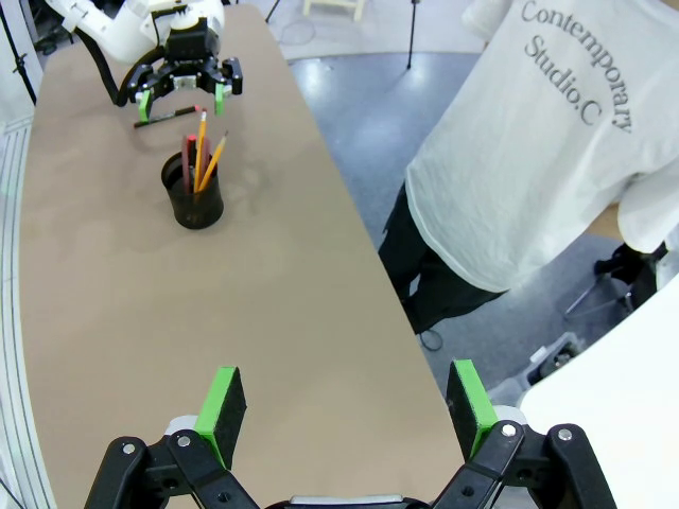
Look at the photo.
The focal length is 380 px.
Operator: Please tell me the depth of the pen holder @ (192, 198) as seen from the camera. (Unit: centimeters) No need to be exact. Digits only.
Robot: 51
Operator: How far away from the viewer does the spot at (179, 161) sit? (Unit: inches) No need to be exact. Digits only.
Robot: 21
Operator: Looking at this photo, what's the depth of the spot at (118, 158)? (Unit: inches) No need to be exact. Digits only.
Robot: 24
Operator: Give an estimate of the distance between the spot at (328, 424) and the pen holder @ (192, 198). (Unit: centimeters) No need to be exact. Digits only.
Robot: 36
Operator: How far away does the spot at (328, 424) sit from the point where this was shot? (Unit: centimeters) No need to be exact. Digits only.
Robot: 49
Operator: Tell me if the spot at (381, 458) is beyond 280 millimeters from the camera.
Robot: Yes.
